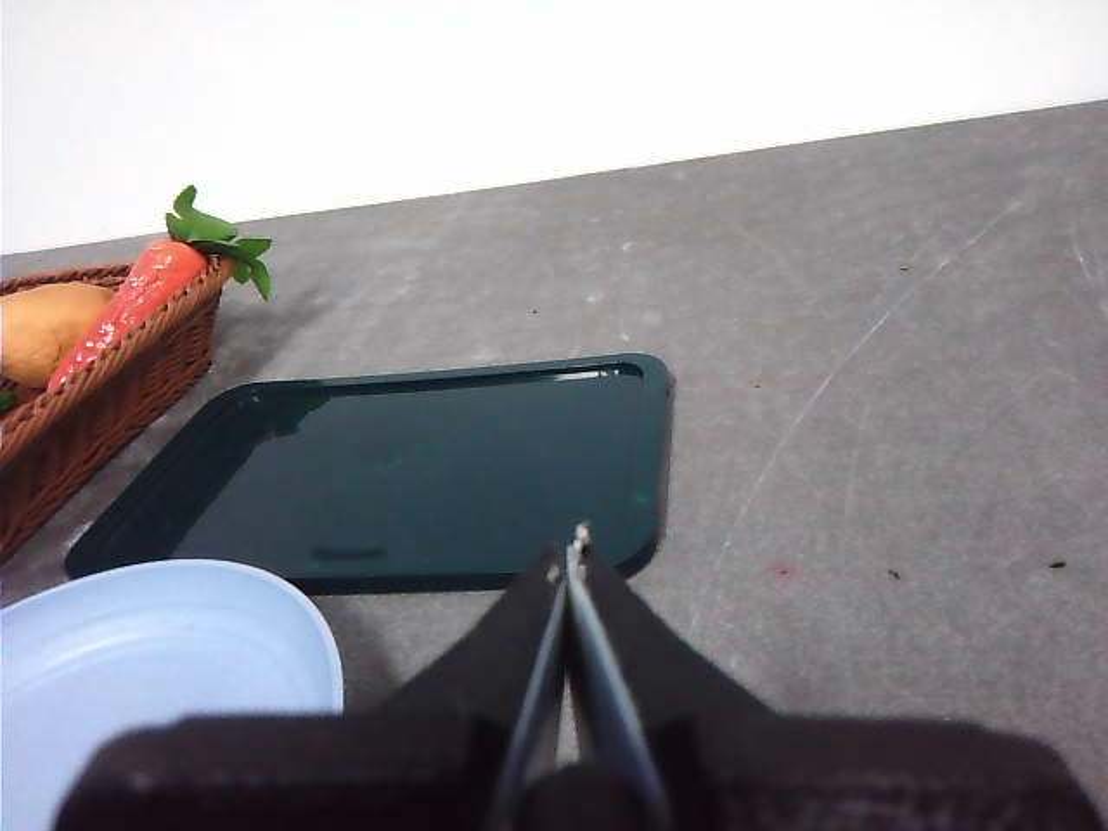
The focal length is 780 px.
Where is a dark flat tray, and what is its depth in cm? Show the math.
Pixel: (418, 476)
Edges: (110, 506), (669, 463)
Size in pixels = sqrt((669 - 110)^2 + (506 - 463)^2) = 561 px
True size: about 27.2 cm
Depth = focal length * true size / size in pixels = 780 * 27.2 / 561 = 37.8 cm
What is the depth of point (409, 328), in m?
0.521
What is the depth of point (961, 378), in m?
0.362
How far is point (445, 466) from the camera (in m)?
0.368
